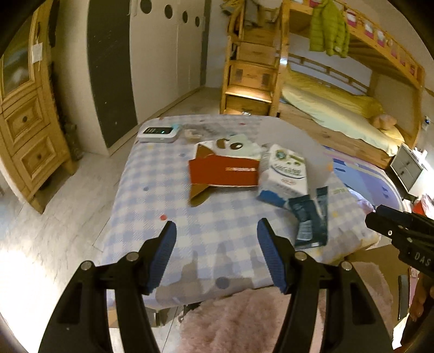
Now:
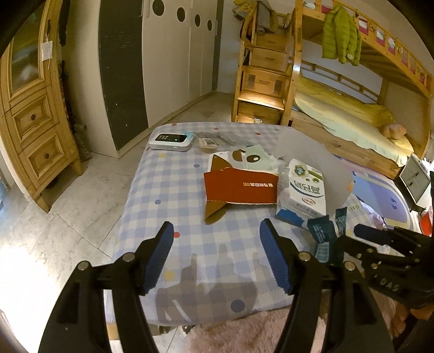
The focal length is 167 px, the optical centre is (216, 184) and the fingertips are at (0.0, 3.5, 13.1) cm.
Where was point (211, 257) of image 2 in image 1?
[196, 237]
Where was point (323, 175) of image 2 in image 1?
[305, 159]
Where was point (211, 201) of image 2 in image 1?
[195, 184]
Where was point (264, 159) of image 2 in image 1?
[247, 146]
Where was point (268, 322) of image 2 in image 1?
[252, 298]
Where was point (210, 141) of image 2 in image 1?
[195, 132]
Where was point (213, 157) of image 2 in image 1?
[198, 146]
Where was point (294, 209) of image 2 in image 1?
[275, 190]
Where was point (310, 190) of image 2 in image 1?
[291, 172]
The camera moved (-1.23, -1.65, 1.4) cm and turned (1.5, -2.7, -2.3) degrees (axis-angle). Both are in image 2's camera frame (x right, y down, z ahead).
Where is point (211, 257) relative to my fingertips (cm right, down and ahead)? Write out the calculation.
Match in image 1: (196, 237)
Lens distortion: too large to triangulate
Estimated depth ≈ 18.5 cm
Right of the camera ≈ -0.6 cm
Down from the camera ≈ 8.7 cm
From the fingertips = (right, down, depth) - fingertips = (-0.6, 8.7, 18.5) - (0.0, 3.5, 13.1) = (-0.6, 5.2, 5.4) cm
If I closed now, would that point be between the fingertips? no
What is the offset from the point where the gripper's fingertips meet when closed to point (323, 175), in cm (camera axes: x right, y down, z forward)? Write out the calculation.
Match in image 1: (305, 159)
Lens distortion: too large to triangulate
Estimated depth ≈ 25.0 cm
Right of the camera ≈ 18.7 cm
Down from the camera ≈ -1.4 cm
From the fingertips = (right, down, depth) - fingertips = (18.7, -1.4, 25.0) - (0.0, 3.5, 13.1) = (18.7, -4.9, 11.9) cm
If I closed now, would that point be between the fingertips? no
